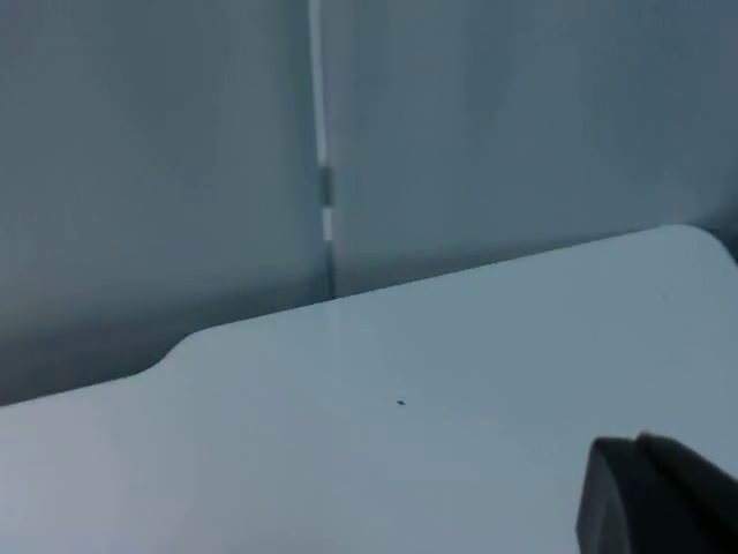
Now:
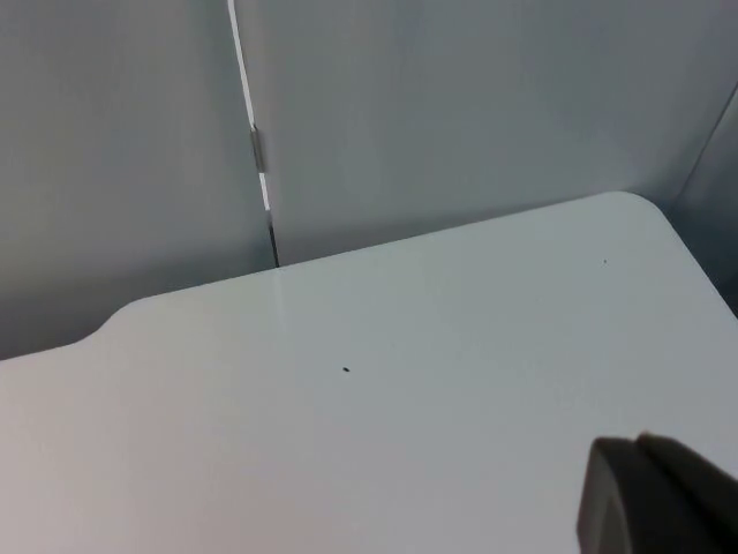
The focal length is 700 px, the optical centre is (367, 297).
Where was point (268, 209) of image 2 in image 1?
[329, 239]
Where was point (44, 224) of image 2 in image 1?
[116, 255]
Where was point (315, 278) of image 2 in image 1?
[373, 309]
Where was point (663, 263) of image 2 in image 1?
[727, 299]
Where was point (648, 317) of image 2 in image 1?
[713, 355]
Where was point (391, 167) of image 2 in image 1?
[452, 201]
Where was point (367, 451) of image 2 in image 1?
[428, 486]
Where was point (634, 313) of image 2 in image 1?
[698, 350]
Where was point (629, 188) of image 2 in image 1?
[689, 221]
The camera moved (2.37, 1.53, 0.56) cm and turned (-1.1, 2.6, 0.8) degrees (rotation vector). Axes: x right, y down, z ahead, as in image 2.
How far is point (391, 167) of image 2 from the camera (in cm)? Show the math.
Match in image 1: (452, 201)
Lens distortion: small
With the camera's turn undone = (452, 201) rotated by (1.1, -2.6, -0.8) degrees = (419, 187)
Shift in x = 419 - 391 = 28 px
Pixels from centre = 419 - 367 = 52 px
Depth = (focal length * move right - pixels from centre * move ahead) / shift = (700 * 2.37 - 52 * 0.56) / 28 = (1659 - 29.12) / 28 = 1629.88 / 28 = 58.2 cm
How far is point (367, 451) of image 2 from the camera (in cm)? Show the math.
Match in image 1: (428, 486)
Lens distortion: small
With the camera's turn undone = (428, 486) rotated by (1.1, -2.6, -0.8) degrees = (398, 470)
Shift in x = 398 - 367 = 31 px
Pixels from centre = 398 - 367 = 31 px
Depth = (focal length * move right - pixels from centre * move ahead) / shift = (700 * 2.37 - 31 * 0.56) / 31 = (1659 - 17.36) / 31 = 1641.64 / 31 = 53.0 cm
